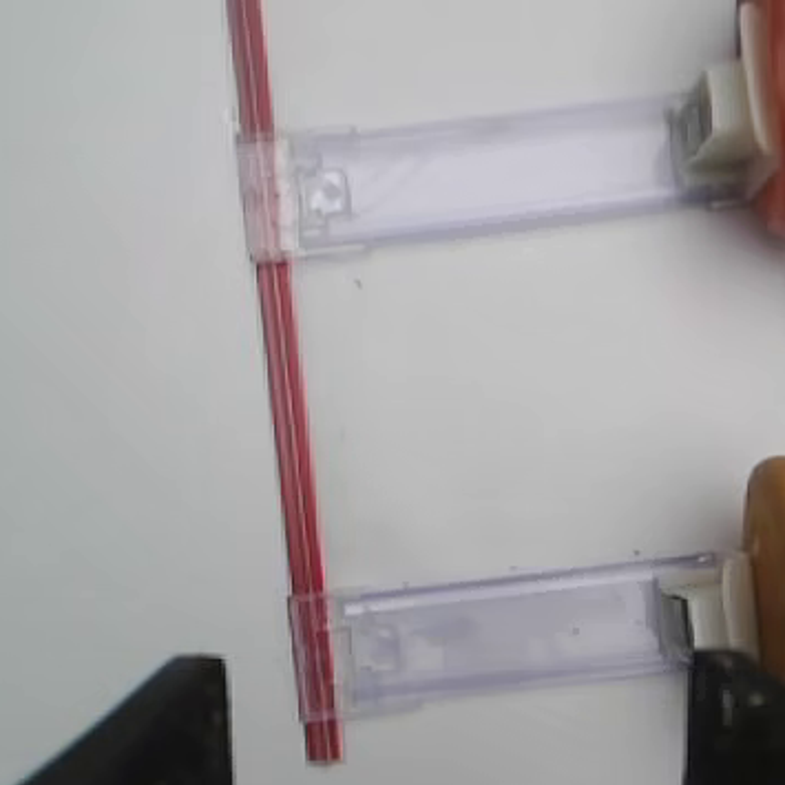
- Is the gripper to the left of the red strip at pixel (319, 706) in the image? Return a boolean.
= false
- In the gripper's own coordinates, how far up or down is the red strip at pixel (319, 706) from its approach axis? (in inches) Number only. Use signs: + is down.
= 4.6
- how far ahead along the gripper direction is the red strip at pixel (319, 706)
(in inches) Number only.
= 7.3
